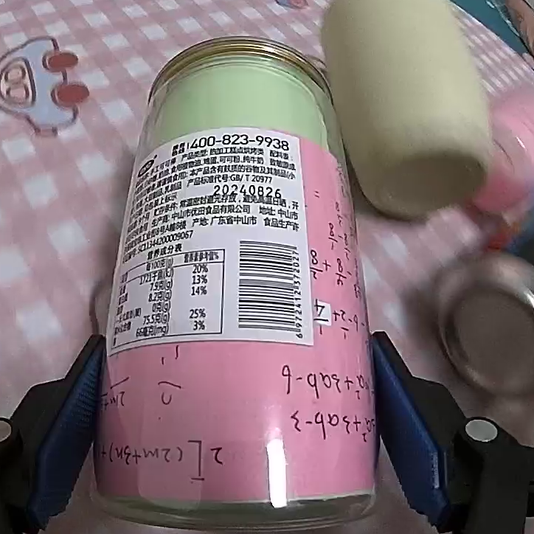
Using depth, how far is the taller jar at pixel column 238, row 417 from the pink cup at pixel column 533, row 127? A rough figure will do.
22 cm
Which of the taller jar and the pink cup is at the front, depth-wise?
the taller jar
2 cm of clearance, enough for the taller jar?
no
